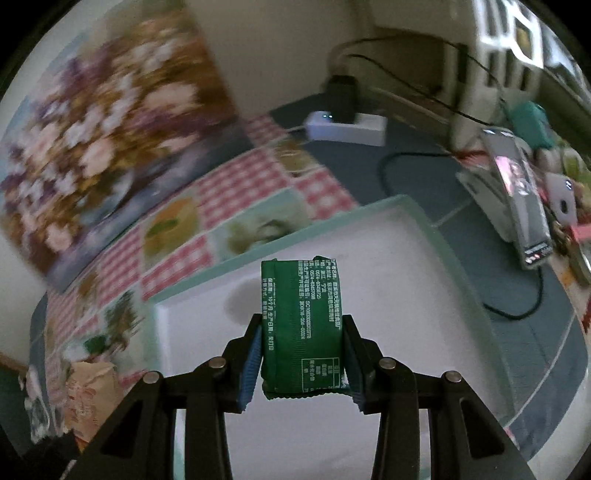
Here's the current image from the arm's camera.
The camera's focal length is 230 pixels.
the green packet breadth: 0.039 metres
the white tray distance from viewpoint: 0.186 metres
estimated 3D distance, the white tray near x=424, y=236 to the green packet near x=301, y=325: 0.150 metres
